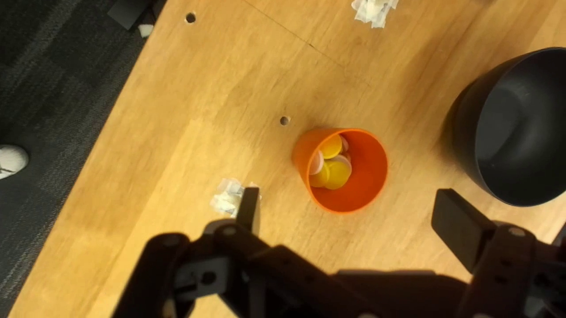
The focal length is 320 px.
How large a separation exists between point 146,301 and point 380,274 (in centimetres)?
6.5

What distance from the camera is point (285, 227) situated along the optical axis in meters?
0.373

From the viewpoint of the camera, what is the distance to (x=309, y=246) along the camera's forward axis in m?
0.386

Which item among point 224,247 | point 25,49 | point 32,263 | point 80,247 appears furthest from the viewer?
point 32,263

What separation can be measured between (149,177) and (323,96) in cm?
19.8

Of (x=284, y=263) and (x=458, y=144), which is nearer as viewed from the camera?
(x=284, y=263)

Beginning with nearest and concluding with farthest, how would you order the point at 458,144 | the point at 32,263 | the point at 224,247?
the point at 224,247
the point at 458,144
the point at 32,263

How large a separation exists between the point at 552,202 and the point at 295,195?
37.8 cm

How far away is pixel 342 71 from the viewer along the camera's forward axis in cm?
34.8

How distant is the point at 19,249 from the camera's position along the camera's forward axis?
1.042 meters

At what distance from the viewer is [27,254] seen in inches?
41.38

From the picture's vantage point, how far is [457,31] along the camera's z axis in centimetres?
36.8

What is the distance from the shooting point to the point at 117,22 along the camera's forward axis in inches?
36.64

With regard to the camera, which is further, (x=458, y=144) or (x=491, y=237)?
(x=458, y=144)

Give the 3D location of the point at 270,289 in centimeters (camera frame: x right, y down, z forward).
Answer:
(-0.4, 3.6, 8.9)

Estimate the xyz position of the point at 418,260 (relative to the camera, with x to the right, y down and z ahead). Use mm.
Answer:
(177, 132, 429)

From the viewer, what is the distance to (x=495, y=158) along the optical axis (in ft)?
1.363

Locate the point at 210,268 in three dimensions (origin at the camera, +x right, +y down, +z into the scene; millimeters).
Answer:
(-25, 37, 113)

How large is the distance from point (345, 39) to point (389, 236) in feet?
0.801

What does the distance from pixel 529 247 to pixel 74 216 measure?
35.8 cm

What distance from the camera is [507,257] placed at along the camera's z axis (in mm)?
94

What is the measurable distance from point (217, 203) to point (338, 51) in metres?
0.208
